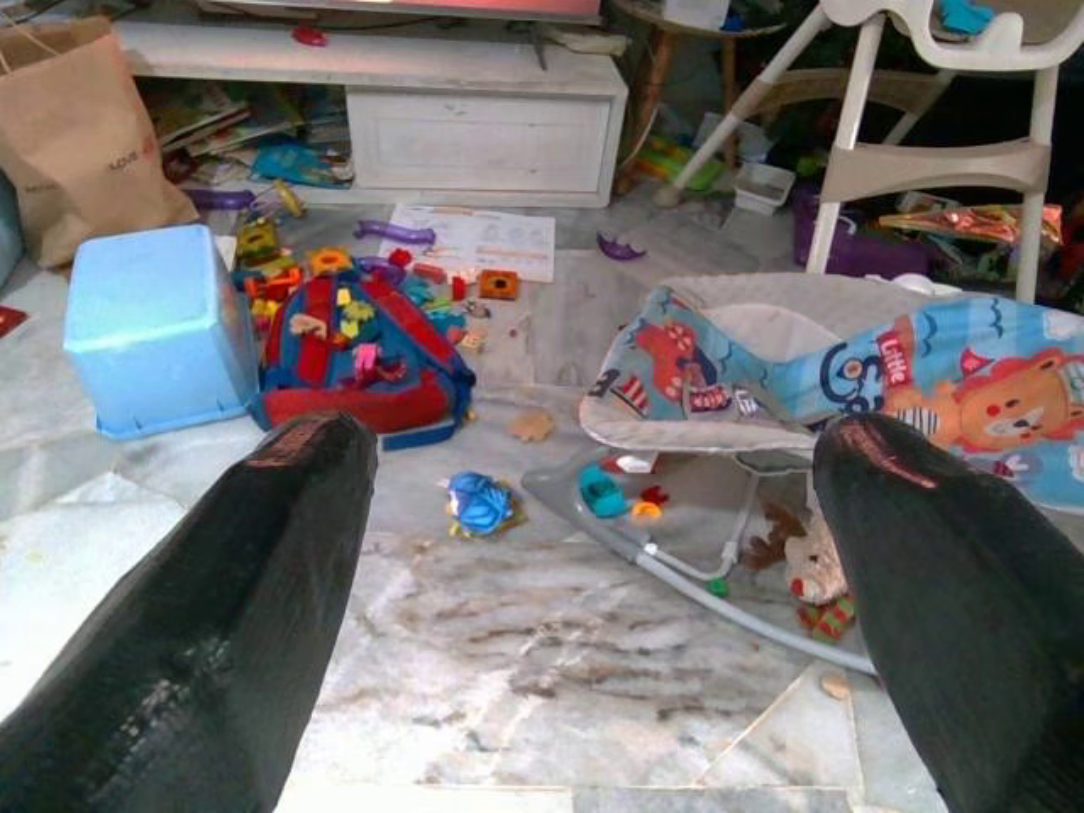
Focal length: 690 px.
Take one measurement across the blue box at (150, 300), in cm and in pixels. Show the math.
Physical span ≈ 31.7 cm
Opposite edges: (137, 232), (176, 428)
Span in pixels = sqrt((176 - 137)^2 + (428 - 232)^2) = 200 px
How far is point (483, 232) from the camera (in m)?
1.45
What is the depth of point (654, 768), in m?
0.76
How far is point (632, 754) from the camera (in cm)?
76.4
